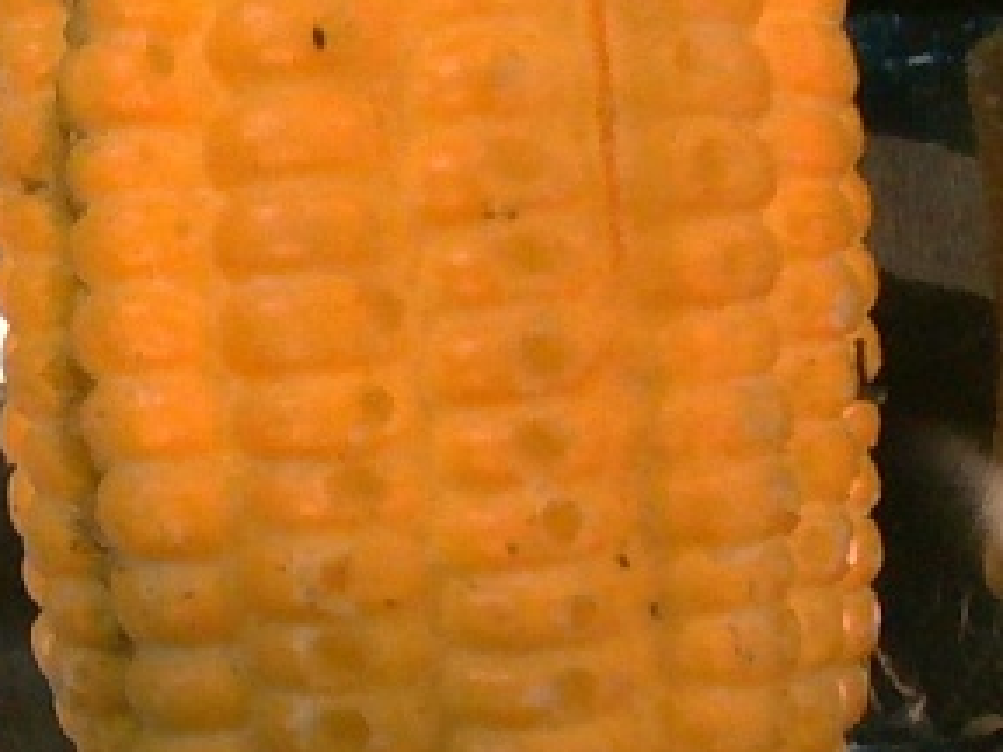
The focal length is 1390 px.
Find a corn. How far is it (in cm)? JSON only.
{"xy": [430, 203], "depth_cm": 6.0}
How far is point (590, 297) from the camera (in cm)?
6.2
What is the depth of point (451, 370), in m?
0.061
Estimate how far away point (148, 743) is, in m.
0.067
